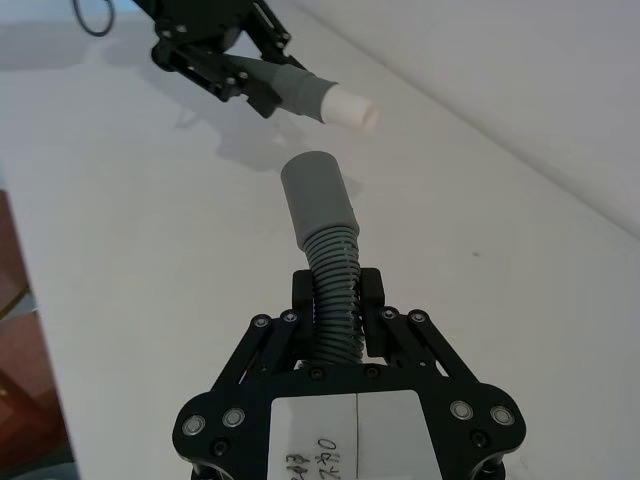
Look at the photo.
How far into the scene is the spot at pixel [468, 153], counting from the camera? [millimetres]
That's 399 millimetres.
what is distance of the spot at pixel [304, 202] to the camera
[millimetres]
Close to 169 millimetres.
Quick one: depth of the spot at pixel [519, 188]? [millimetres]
370 millimetres, roughly.
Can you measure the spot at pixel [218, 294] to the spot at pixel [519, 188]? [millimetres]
289 millimetres
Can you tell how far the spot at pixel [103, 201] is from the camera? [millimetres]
About 322 millimetres from the camera.
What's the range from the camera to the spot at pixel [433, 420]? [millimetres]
It's about 102 millimetres away.
